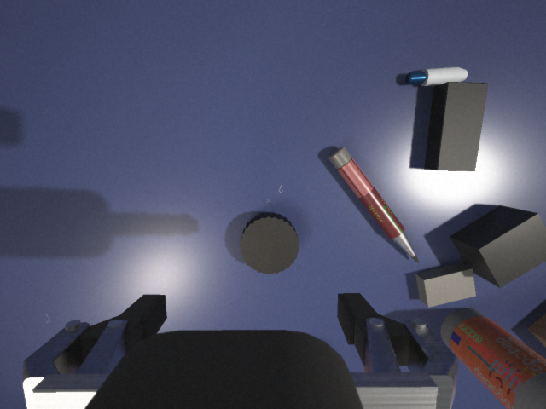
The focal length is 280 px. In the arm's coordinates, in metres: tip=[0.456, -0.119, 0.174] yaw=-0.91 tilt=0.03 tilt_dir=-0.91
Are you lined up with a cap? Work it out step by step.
Cap: pixel (269, 243)
Spot straight below the gripper: (257, 237)
Offset right in the picture ≈ 0.009 m
Offset up in the picture ≈ -0.006 m
Picture right, in the arm's axes = (cos(yaw), sin(yaw)) = (cos(-0.91), sin(-0.91)) = (0.614, -0.790)
Picture up, in the arm's axes = (-sin(yaw), cos(yaw)) = (0.790, 0.614)
Move = offset right · picture right + offset up · picture up = 0.009 · (0.614, -0.790) + (-0.006) · (0.790, 0.614) = (0.001, -0.011) m
New position = tip + move = (0.456, -0.119) + (0.001, -0.011) = (0.457, -0.130) m
Distance to move = √(0.001² + (-0.011)²) = 0.011 m
Lined up (within 0.02 m)? 0.011 < 0.02, so yes
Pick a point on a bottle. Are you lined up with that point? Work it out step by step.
Bottle: pixel (496, 359)
Spot straight below the gripper: (257, 237)
Offset right in the picture ≈ 0.183 m
Offset up in the picture ≈ -0.089 m
Picture right, in the arm's axes = (cos(yaw), sin(yaw)) = (cos(-0.91), sin(-0.91)) = (0.614, -0.790)
Picture up, in the arm's axes = (-sin(yaw), cos(yaw)) = (0.790, 0.614)
Move = offset right · picture right + offset up · picture up = 0.183 · (0.614, -0.790) + (-0.089) · (0.790, 0.614) = (0.042, -0.199) m
New position = tip + move = (0.456, -0.119) + (0.042, -0.199) = (0.498, -0.318) m
Distance to move = √(0.042² + (-0.199)²) = 0.203 m
Lined up (within 0.02 m)? 0.203 ≥ 0.02, so no
